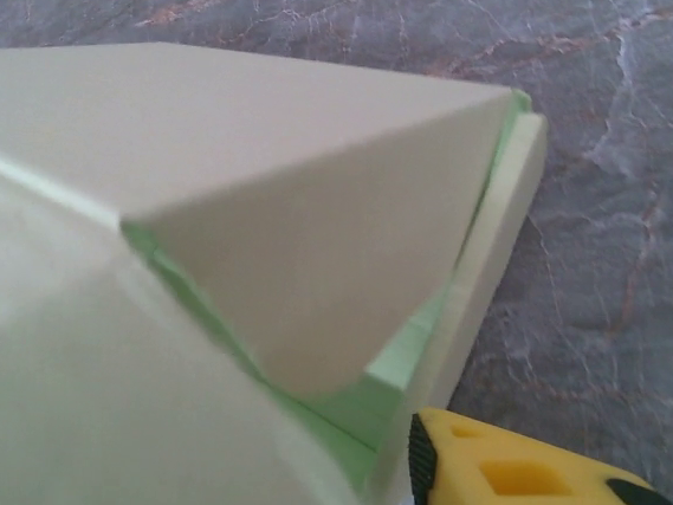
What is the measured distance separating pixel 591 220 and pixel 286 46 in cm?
14.3

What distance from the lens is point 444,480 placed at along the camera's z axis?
0.230 feet

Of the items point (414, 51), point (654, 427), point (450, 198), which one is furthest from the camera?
point (414, 51)

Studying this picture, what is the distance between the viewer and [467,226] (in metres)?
0.11

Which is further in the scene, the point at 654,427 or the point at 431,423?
the point at 654,427

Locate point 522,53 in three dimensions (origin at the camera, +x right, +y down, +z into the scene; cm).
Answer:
(6.2, -6.6, 15.3)

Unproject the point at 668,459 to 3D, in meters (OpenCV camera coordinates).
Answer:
(0.082, 0.051, 0.113)

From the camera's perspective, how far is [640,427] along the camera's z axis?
11.7 centimetres

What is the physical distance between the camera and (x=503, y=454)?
70 millimetres

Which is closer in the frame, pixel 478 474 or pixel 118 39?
pixel 478 474

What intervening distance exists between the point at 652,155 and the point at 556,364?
0.212 feet

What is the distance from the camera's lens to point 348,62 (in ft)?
0.61

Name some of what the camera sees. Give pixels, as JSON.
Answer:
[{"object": "box", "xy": [246, 188]}]

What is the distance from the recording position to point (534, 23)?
0.504 ft

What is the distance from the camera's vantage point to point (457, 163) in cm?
9.3

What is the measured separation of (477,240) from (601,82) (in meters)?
0.08

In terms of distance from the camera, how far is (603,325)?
126 millimetres

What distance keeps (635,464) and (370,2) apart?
0.593ft
